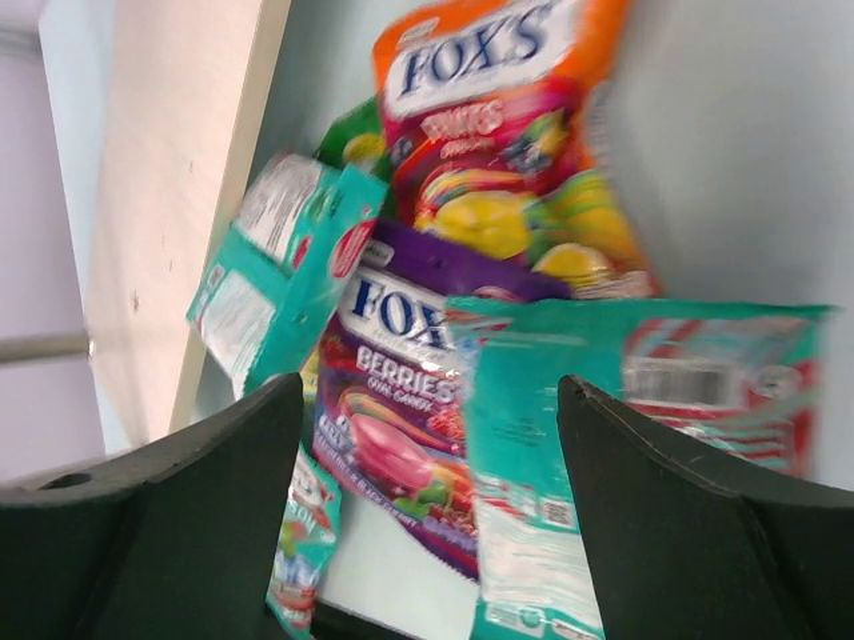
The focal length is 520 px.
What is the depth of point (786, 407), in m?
0.160
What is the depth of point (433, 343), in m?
0.234
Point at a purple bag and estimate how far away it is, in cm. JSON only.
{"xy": [390, 440], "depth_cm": 26.3}
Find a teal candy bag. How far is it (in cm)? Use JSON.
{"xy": [276, 276], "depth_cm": 24.6}
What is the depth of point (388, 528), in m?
0.333
